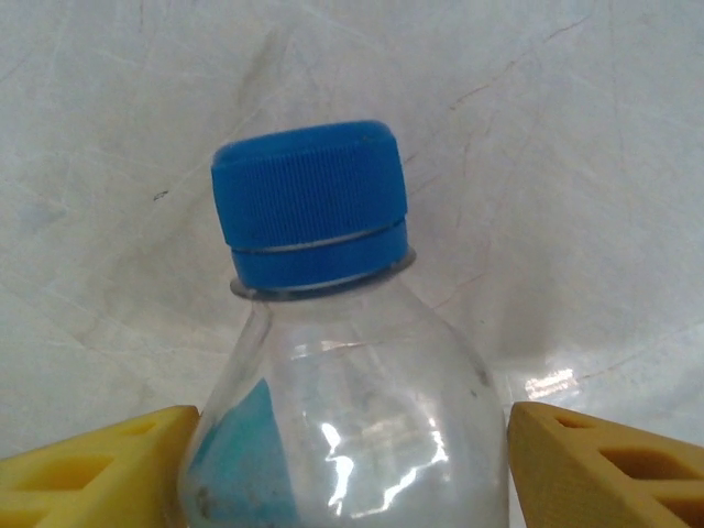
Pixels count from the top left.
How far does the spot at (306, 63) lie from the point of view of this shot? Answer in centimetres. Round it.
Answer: 9
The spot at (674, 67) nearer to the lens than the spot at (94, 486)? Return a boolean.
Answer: False
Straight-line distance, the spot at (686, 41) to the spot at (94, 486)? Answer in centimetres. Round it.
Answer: 13
